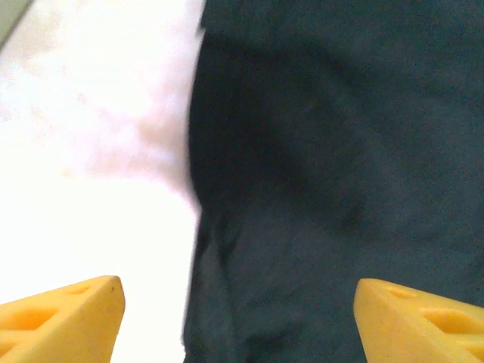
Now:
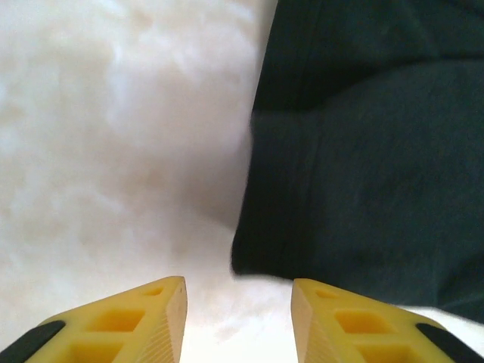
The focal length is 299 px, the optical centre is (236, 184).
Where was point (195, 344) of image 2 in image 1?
out of view
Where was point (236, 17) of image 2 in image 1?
[159, 163]
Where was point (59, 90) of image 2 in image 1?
out of view
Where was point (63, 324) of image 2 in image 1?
on the gripper
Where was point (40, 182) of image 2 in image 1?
out of view
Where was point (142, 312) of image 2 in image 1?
on the gripper
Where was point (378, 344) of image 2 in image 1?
on the gripper
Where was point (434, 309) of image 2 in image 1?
out of view
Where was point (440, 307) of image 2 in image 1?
out of view
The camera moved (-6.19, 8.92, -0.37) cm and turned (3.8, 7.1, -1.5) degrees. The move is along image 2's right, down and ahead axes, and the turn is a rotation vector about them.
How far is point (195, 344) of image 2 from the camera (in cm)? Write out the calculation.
In image 1: out of view, so can't triangulate
Depth by eye ≈ 14.2 cm
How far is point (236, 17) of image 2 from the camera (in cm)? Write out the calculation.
In image 1: (159, 163)
Lens distortion: small
Without the rotation = (159, 163) rotated by (-3.8, -7.1, 1.5) degrees = (119, 180)
Parallax in y = 180 - 17 = 163 px
Pixels from centre = 180 - 184 = -4 px
Depth = (focal length · move down - pixels from centre · move ahead) / parallax = (299 · 8.92 - (-4) · (-0.37)) / 163 = (2667.08 - 1.48) / 163 = 2665.6 / 163 = 16.4 cm
